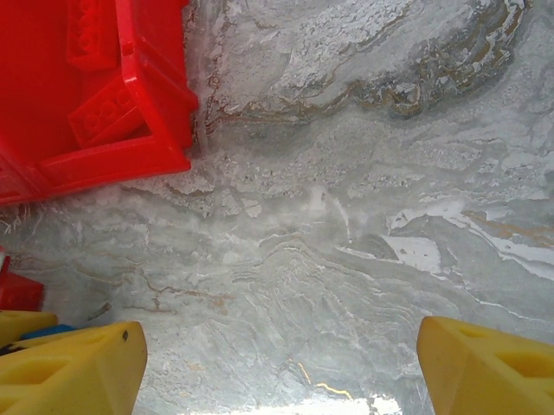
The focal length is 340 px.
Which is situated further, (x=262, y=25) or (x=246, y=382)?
(x=262, y=25)

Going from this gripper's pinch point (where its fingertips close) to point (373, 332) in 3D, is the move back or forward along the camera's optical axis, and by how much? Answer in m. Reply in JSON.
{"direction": "forward", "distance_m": 0.114}

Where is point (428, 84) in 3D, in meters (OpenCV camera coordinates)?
(0.096, -0.079, 0.214)

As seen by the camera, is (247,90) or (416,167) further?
(247,90)

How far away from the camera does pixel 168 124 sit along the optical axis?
0.694 ft

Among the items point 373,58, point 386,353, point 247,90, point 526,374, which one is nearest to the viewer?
point 526,374

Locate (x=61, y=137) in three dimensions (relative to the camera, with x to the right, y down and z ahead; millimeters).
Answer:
(-168, -55, 259)

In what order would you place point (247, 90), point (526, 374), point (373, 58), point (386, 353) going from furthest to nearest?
point (247, 90) → point (373, 58) → point (386, 353) → point (526, 374)

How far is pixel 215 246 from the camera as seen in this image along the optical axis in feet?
0.794

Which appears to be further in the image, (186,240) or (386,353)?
(186,240)

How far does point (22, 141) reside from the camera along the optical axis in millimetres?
228

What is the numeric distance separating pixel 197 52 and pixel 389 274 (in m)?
0.217

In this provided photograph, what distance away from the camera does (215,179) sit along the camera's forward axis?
0.248m

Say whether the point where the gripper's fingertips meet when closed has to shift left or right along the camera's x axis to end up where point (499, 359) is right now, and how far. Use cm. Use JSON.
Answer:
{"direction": "right", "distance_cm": 4.4}

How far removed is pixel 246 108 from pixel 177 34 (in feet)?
0.267

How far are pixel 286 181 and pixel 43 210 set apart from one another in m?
0.216

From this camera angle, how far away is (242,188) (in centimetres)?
24.1

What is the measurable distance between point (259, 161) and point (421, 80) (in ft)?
0.389

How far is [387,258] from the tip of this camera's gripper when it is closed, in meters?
0.134

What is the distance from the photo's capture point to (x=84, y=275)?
27.1 cm

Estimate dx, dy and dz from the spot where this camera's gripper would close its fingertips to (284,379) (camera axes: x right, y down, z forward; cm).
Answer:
(0.3, 7.6, 12.6)

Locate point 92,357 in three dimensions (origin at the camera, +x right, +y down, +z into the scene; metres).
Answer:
(-0.039, 0.031, 0.070)

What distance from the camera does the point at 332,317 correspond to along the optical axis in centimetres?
21.5

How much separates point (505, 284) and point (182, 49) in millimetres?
274

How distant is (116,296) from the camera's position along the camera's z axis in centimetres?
26.0

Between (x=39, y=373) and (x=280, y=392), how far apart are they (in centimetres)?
17.8

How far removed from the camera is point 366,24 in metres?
0.229
